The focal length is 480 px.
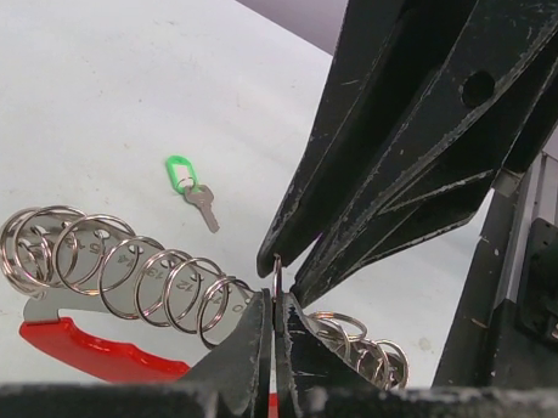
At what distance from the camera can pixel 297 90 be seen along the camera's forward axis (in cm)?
61.4

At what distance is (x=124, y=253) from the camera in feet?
0.487

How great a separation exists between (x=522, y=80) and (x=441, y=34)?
2.6cm

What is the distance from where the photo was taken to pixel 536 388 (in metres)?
0.369

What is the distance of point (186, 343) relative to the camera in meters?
0.304

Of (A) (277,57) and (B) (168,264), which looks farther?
(A) (277,57)

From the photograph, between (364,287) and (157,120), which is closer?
(364,287)

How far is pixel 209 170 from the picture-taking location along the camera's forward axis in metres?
0.442

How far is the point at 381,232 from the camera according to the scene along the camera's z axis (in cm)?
15.8

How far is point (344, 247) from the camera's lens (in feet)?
0.474

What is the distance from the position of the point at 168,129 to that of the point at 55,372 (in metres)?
0.267

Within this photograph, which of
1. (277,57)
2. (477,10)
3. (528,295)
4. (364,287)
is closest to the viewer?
(477,10)

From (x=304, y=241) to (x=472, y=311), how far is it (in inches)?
13.40

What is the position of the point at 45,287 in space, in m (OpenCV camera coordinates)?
(-0.075, 0.025, 0.151)

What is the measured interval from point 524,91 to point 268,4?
2.504 ft

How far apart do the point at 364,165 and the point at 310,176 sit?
0.061 feet

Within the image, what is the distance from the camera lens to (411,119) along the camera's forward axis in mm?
134

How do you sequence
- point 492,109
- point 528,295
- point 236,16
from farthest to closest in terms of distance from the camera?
point 236,16, point 528,295, point 492,109

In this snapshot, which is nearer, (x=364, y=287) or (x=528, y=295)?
(x=364, y=287)

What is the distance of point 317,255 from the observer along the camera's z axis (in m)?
0.144

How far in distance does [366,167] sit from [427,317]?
0.284 m

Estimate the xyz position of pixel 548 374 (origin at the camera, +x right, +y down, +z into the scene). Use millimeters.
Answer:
(225, 138, 383)

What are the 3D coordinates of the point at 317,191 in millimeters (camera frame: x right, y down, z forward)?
(12, -5, 149)
